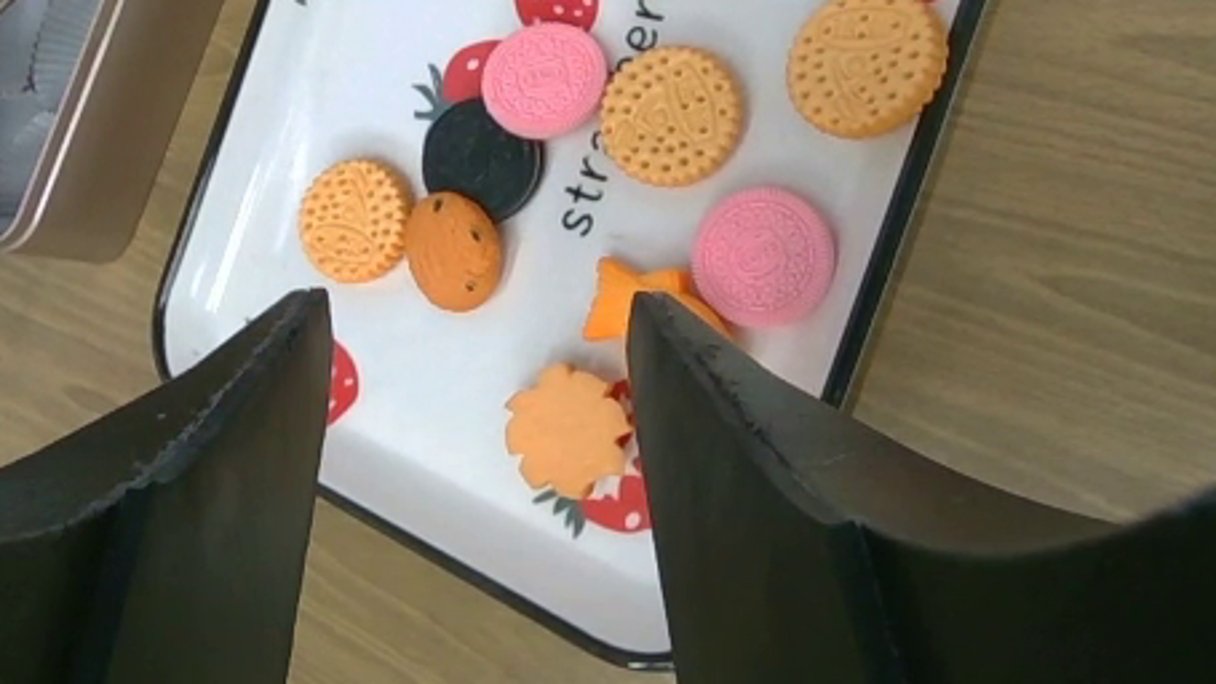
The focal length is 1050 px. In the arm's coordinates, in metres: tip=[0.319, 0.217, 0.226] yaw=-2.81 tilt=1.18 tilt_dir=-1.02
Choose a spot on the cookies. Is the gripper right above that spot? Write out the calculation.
Cookies: pixel (677, 116)
Where the gripper would land: (781, 392)
Offset right in the picture ≈ -0.023 m
Offset up in the picture ≈ 0.088 m
Picture right, in the arm's axes = (cos(yaw), sin(yaw)) = (cos(-2.81), sin(-2.81)) = (-0.946, -0.326)
Picture up, in the arm's axes = (-sin(yaw), cos(yaw)) = (0.326, -0.946)
Move = offset right × picture right + offset up × picture up = -0.023 × (-0.946, -0.326) + 0.088 × (0.326, -0.946) = (0.050, -0.076) m
Target = tip + move = (0.319, 0.217) + (0.050, -0.076) = (0.369, 0.141) m
Distance to move = √(0.050² + (-0.076)²) = 0.091 m
Lined up (within 0.02 m)? 0.091 ≥ 0.02, so no
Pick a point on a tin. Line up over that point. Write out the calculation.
Tin: pixel (159, 68)
Where the gripper would land: (781, 392)
Offset right in the picture ≈ -0.244 m
Offset up in the picture ≈ 0.142 m
Picture right, in the arm's axes = (cos(yaw), sin(yaw)) = (cos(-2.81), sin(-2.81)) = (-0.946, -0.326)
Picture up, in the arm's axes = (-sin(yaw), cos(yaw)) = (0.326, -0.946)
Move = offset right × picture right + offset up × picture up = -0.244 × (-0.946, -0.326) + 0.142 × (0.326, -0.946) = (0.277, -0.055) m
Target = tip + move = (0.319, 0.217) + (0.277, -0.055) = (0.596, 0.162) m
Distance to move = √(0.277² + (-0.055)²) = 0.282 m
Lined up before moving (within 0.02 m)? 0.282 ≥ 0.02, so no
